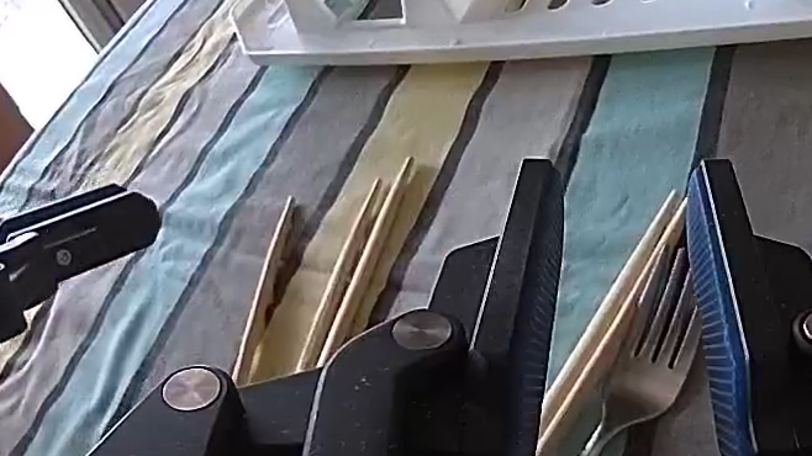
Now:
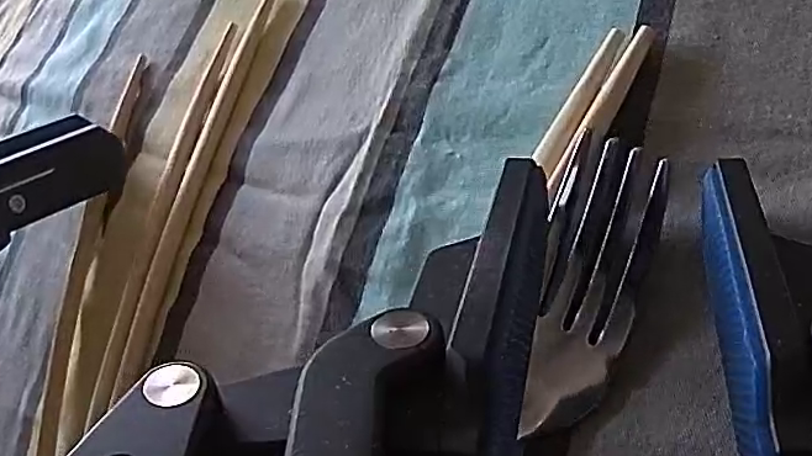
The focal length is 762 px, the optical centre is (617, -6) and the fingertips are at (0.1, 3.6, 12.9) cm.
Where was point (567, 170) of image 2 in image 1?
[648, 274]
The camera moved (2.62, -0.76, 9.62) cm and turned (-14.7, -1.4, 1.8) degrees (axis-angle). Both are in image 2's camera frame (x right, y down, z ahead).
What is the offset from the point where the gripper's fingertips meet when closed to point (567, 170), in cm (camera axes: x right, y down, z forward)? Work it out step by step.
Same point in image 1: (648, 274)
Lens distortion: too large to triangulate
Depth ≈ 13.1 cm
Right of the camera = (x - centre x) * depth / focal length = (567 - 617) * 13.1 / 762 = -0.9 cm
Down from the camera = (y - centre y) * depth / focal length = (170 - (-6)) * 13.1 / 762 = 3.0 cm
Offset = (right, down, depth) - fingertips = (-0.9, 3.0, 13.1) - (0.1, 3.6, 12.9) = (-1.0, -0.6, 0.2) cm
Is that point where the fingertips would close? yes
